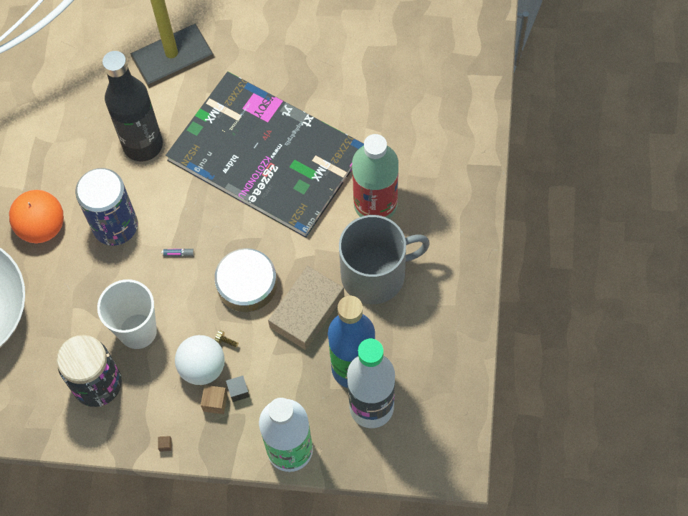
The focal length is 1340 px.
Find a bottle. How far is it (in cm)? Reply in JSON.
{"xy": [375, 178], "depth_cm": 178.7}
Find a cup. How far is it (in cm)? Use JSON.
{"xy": [129, 312], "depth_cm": 184.7}
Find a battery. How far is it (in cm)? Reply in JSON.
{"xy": [177, 252], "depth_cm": 188.6}
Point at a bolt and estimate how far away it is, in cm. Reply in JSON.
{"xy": [224, 339], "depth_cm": 183.0}
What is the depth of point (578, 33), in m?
2.863
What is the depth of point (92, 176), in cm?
181.0
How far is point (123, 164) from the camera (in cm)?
195.4
